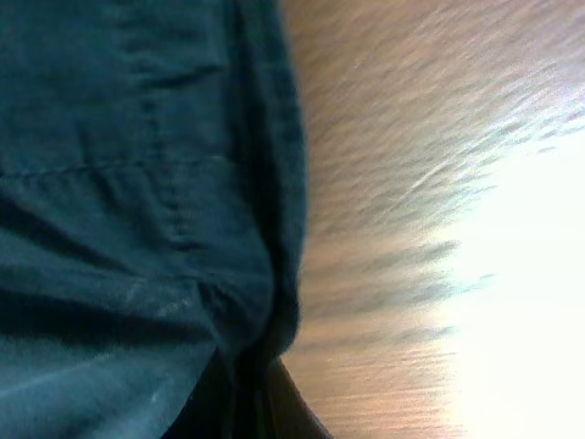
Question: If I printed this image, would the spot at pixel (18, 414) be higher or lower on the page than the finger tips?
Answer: lower

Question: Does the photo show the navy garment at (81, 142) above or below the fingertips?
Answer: above

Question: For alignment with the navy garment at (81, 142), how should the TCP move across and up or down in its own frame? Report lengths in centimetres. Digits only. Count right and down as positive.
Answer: [-3.3, -5.2]

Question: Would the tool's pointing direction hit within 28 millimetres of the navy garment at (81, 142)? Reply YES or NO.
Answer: NO

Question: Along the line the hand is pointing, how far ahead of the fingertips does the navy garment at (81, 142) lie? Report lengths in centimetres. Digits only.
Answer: 0.8

